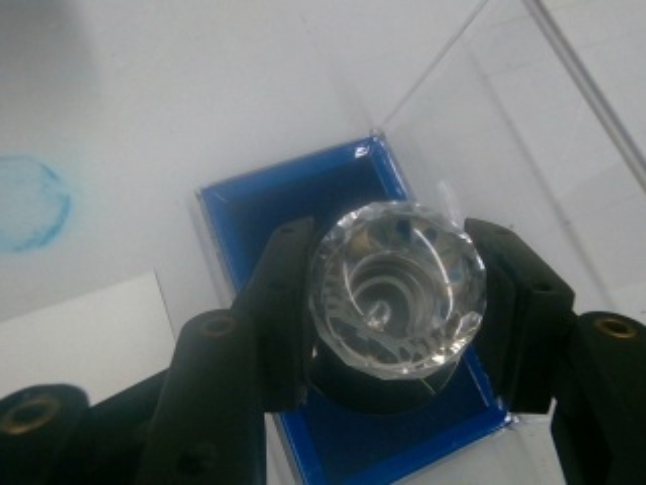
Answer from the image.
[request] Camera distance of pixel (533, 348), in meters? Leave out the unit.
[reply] 0.075
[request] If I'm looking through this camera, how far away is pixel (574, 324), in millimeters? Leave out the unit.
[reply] 70
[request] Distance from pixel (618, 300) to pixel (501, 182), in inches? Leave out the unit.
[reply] 3.1
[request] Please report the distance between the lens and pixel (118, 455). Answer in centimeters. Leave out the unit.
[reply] 6.2
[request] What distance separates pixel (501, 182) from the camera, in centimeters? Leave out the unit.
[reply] 21.3
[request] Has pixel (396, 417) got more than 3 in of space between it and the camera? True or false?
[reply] true
